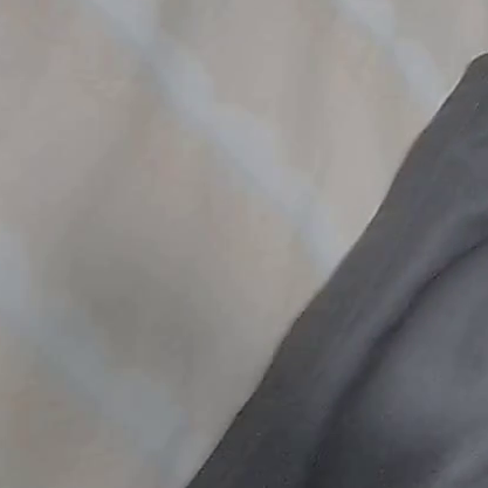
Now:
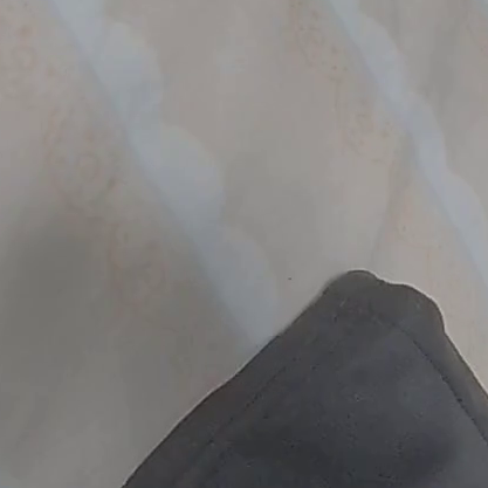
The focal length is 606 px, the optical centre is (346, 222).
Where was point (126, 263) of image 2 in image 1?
[351, 62]
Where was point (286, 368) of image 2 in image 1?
[460, 111]
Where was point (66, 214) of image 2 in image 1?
[310, 37]
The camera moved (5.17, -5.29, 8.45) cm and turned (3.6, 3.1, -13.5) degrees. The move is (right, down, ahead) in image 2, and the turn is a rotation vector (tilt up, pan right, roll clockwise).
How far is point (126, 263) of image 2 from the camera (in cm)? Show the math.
In image 1: (351, 62)
Lens distortion: too large to triangulate
Depth by eye ≈ 13.3 cm
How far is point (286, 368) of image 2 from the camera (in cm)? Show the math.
In image 1: (460, 111)
Lens distortion: small
With the camera's turn undone = (460, 111) rotated by (-3.6, -3.1, 13.5) degrees = (444, 176)
Shift in y = 176 - 368 = -192 px
Pixels from centre = 176 - 222 = -46 px
Depth = (focal length × move down - pixels from centre × move ahead) / shift = (606 × (-5.29) - (-46) × 8.45) / (-192) = (-3205.74 - (-388.7)) / (-192) = -2817.04 / (-192) = 14.7 cm
